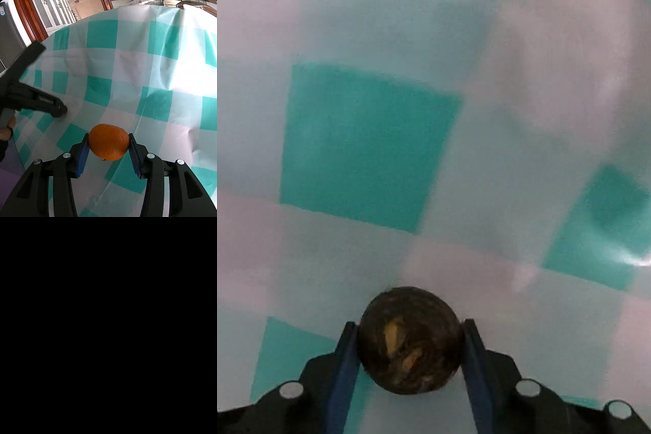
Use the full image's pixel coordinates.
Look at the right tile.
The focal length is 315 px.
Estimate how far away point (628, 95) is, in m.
0.069
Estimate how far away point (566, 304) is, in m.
0.131
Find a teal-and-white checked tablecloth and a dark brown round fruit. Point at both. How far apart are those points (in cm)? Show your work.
Teal-and-white checked tablecloth: at (362, 148), depth ≈ 9.7 cm
Dark brown round fruit: at (411, 342), depth ≈ 10.3 cm
Gap across the image ≈ 6.6 cm
Depth gap = 10.3 - 9.7 = 0.6 cm
Distance = √(gap across the image² + depth gap²) = √(6.6² + 0.6²) = 6.6 cm
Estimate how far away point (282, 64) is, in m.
0.075
